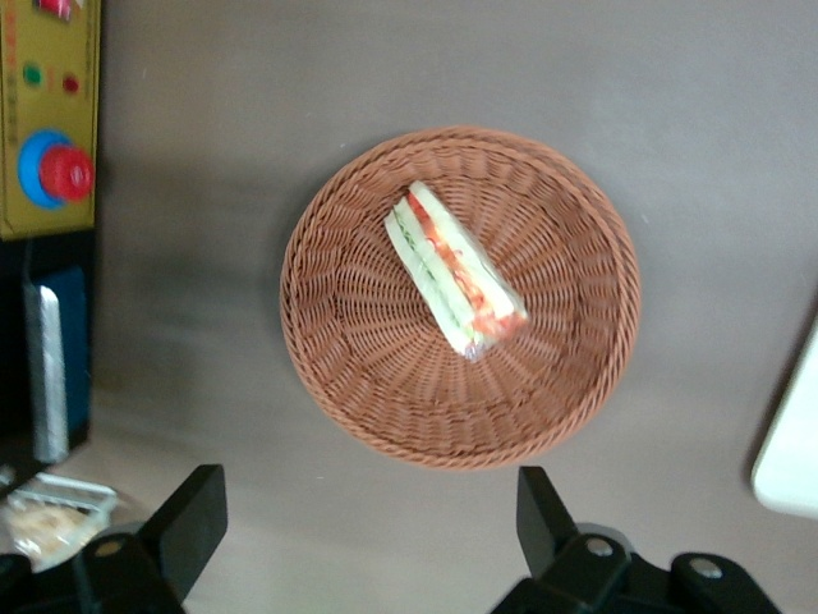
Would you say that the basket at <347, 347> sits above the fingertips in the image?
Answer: Yes.
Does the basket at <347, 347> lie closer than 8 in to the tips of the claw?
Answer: No.
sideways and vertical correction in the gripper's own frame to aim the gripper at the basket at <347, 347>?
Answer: 1.9 in to the left, 1.2 in down.
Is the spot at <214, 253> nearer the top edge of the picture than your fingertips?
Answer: Yes.
